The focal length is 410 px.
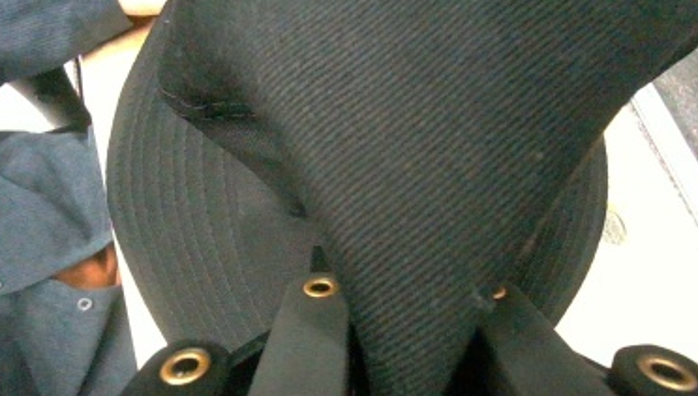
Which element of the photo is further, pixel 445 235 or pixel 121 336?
pixel 121 336

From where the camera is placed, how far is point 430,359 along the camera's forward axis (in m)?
0.064

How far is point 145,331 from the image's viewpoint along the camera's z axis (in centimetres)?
39.7

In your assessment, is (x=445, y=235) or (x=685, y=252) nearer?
(x=445, y=235)

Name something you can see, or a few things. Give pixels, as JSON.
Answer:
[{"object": "hat", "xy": [428, 149]}]

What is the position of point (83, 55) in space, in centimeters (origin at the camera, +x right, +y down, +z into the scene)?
(-32.1, -17.2, 48.4)

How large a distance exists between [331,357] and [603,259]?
47.2 cm

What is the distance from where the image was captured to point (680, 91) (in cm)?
131.8

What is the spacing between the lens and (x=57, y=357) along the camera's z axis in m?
0.389

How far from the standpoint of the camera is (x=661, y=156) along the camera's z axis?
1.592ft

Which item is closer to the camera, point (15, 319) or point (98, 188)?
point (15, 319)

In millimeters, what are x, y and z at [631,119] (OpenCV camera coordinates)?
(341, -95, 500)

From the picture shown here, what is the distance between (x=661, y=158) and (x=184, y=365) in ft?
1.904

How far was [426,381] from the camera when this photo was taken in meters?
0.064

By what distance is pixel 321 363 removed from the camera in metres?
0.061

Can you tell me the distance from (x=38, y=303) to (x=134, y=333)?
96 millimetres

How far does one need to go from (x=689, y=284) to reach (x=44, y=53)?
73.8cm

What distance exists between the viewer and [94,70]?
48.0 centimetres
